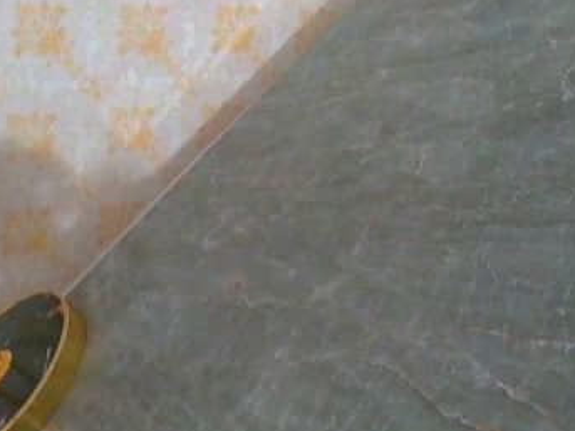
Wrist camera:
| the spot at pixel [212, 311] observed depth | 42.2cm. |
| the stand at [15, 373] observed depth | 46.6cm. |
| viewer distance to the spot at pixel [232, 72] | 66.0cm. |
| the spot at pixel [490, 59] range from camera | 44.1cm. |
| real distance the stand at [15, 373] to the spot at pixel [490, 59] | 39.7cm. |
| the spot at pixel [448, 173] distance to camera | 38.8cm. |
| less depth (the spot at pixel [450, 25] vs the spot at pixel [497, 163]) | The spot at pixel [497, 163]. |
